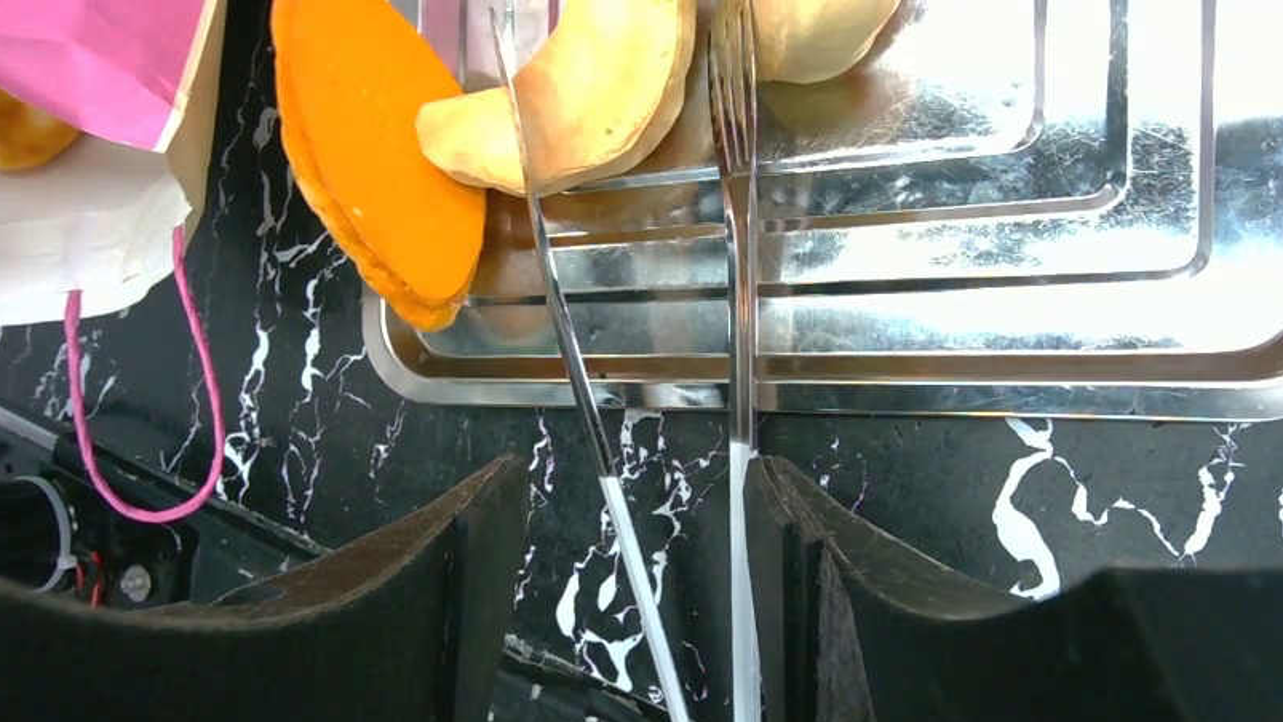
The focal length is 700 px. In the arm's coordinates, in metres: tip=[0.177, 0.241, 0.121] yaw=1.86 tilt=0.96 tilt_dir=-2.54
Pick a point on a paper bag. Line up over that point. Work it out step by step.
Paper bag: at (111, 63)
Where the gripper would land: (762, 444)
Gap right in the image ≈ -0.210 m
Gap up in the image ≈ 0.135 m
Image right, in the arm's axes = (cos(yaw), sin(yaw)) = (cos(1.86), sin(1.86)) = (-0.285, 0.958)
Image up, in the arm's axes = (-sin(yaw), cos(yaw)) = (-0.958, -0.285)
Move = gap right × image right + gap up × image up = -0.210 × (-0.285, 0.958) + 0.135 × (-0.958, -0.285) = (-0.069, -0.240) m
Target = tip + move = (0.177, 0.241) + (-0.069, -0.240) = (0.108, 0.001) m
Length of the move = √((-0.069)² + (-0.240)²) = 0.250 m
Lined up before the move (within 0.02 m)? 0.250 ≥ 0.02, so no
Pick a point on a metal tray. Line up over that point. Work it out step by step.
Metal tray: at (1055, 190)
Where the gripper would land: (762, 444)
Gap right in the image ≈ 0.095 m
Gap up in the image ≈ 0.080 m
Image right, in the arm's axes = (cos(yaw), sin(yaw)) = (cos(1.86), sin(1.86)) = (-0.285, 0.958)
Image up, in the arm's axes = (-sin(yaw), cos(yaw)) = (-0.958, -0.285)
Move = gap right × image right + gap up × image up = 0.095 × (-0.285, 0.958) + 0.080 × (-0.958, -0.285) = (-0.104, 0.068) m
Target = tip + move = (0.177, 0.241) + (-0.104, 0.068) = (0.073, 0.309) m
Length of the move = √((-0.104)² + 0.068²) = 0.124 m
Lined up before the move (within 0.02 m)? 0.124 ≥ 0.02, so no
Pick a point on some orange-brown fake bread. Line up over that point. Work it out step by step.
Orange-brown fake bread: at (365, 72)
Where the gripper would land: (762, 444)
Gap right in the image ≈ -0.124 m
Gap up in the image ≈ 0.130 m
Image right, in the arm's axes = (cos(yaw), sin(yaw)) = (cos(1.86), sin(1.86)) = (-0.285, 0.958)
Image up, in the arm's axes = (-sin(yaw), cos(yaw)) = (-0.958, -0.285)
Move = gap right × image right + gap up × image up = -0.124 × (-0.285, 0.958) + 0.130 × (-0.958, -0.285) = (-0.089, -0.156) m
Target = tip + move = (0.177, 0.241) + (-0.089, -0.156) = (0.088, 0.085) m
Length of the move = √((-0.089)² + (-0.156)²) = 0.180 m
Lined up before the move (within 0.02 m)? 0.180 ≥ 0.02, so no
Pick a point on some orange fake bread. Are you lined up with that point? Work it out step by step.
Orange fake bread: at (35, 136)
Where the gripper would land: (762, 444)
Gap right in the image ≈ -0.332 m
Gap up in the image ≈ 0.139 m
Image right, in the arm's axes = (cos(yaw), sin(yaw)) = (cos(1.86), sin(1.86)) = (-0.285, 0.958)
Image up, in the arm's axes = (-sin(yaw), cos(yaw)) = (-0.958, -0.285)
Move = gap right × image right + gap up × image up = -0.332 × (-0.285, 0.958) + 0.139 × (-0.958, -0.285) = (-0.039, -0.358) m
Target = tip + move = (0.177, 0.241) + (-0.039, -0.358) = (0.138, -0.117) m
Length of the move = √((-0.039)² + (-0.358)²) = 0.360 m
Lined up (within 0.02 m)? 0.360 ≥ 0.02, so no
